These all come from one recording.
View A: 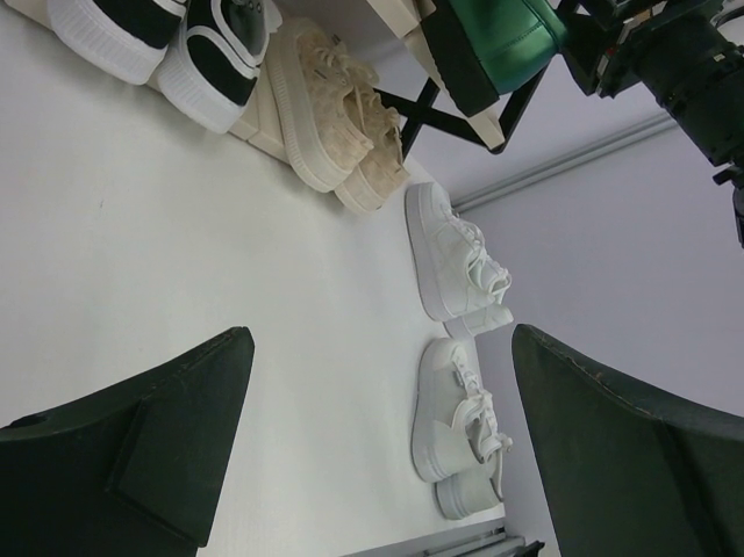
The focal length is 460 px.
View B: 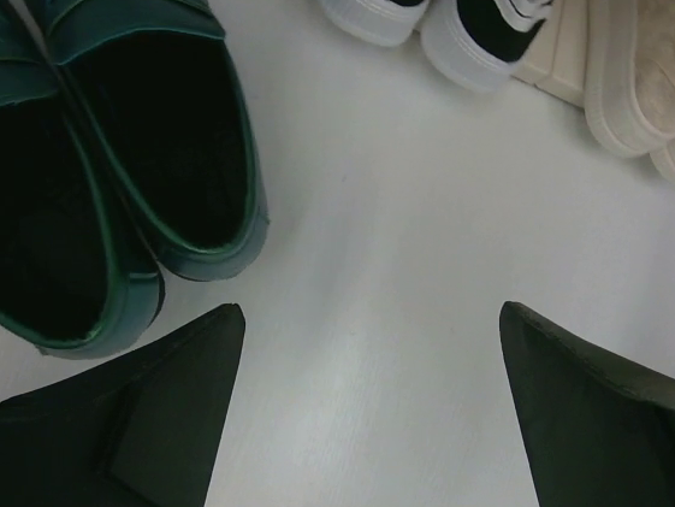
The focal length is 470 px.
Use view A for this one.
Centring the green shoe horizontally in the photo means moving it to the left.
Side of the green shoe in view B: left.
